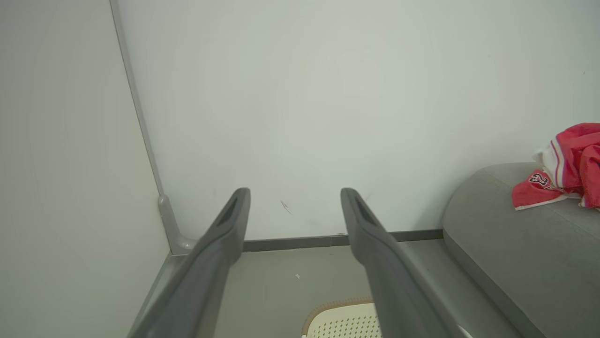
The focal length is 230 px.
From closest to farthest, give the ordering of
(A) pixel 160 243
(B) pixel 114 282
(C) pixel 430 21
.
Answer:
(B) pixel 114 282 < (C) pixel 430 21 < (A) pixel 160 243

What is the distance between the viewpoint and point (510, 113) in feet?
2.049

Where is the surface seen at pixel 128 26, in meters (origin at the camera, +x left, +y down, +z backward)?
(0.343, -0.271, -0.434)

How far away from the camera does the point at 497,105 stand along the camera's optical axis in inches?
24.01

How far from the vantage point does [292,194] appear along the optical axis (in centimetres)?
67.3

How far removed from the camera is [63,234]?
1.036 feet

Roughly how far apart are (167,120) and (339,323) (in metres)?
0.579

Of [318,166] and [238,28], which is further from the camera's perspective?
[318,166]

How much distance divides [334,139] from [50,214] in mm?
553

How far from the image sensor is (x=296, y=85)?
53.2 centimetres

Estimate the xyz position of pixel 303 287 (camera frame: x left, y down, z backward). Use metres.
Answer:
(-0.009, 0.342, -0.627)

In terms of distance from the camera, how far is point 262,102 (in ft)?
1.777

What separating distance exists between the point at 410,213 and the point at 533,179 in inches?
13.42

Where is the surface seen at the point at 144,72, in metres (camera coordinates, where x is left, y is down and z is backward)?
(0.335, -0.194, -0.478)

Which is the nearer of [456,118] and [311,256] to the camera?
[456,118]

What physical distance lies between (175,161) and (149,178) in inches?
2.76

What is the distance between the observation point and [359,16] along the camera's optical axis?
1.571 ft

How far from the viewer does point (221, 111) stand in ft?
1.768

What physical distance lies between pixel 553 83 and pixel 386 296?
899mm

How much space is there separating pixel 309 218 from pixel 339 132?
290mm

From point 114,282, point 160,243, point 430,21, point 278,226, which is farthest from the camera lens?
point 278,226

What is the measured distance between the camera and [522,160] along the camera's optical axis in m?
0.706

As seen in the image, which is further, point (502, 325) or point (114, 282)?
point (502, 325)
